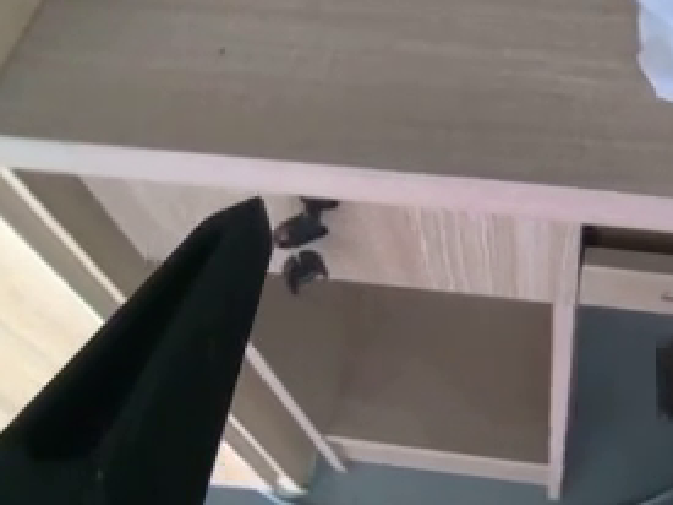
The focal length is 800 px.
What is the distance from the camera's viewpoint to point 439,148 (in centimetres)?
37.7

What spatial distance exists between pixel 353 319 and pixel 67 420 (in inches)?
34.90

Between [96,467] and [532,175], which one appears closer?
[96,467]

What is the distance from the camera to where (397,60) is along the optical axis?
0.41m

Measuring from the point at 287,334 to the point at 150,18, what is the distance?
1.251ft

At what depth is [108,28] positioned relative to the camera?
0.46m

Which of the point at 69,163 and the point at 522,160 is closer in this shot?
the point at 522,160

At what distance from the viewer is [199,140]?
40.7cm

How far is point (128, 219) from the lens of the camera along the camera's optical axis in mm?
509

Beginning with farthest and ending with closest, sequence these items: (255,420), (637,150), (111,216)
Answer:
(255,420) > (111,216) > (637,150)

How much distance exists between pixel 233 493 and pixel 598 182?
2.585 feet

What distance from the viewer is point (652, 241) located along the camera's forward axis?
0.43 m

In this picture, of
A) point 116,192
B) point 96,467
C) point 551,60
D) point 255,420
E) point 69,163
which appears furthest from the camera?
point 255,420

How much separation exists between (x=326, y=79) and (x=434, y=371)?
1.869 ft

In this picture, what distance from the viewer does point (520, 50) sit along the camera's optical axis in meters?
0.40

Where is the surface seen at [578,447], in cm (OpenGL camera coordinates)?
(29.7, -24.2, -94.7)

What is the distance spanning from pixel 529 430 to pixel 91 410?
0.82 metres

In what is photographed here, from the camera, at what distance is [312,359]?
84.7cm

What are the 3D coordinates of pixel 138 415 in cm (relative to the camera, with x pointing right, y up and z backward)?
(-2.1, -1.8, -9.1)

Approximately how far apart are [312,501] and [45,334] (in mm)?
477

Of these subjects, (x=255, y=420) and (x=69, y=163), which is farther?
(x=255, y=420)

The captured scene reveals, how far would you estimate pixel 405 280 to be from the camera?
0.49m

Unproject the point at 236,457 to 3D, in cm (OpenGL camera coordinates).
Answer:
(-9.8, -20.9, -84.7)
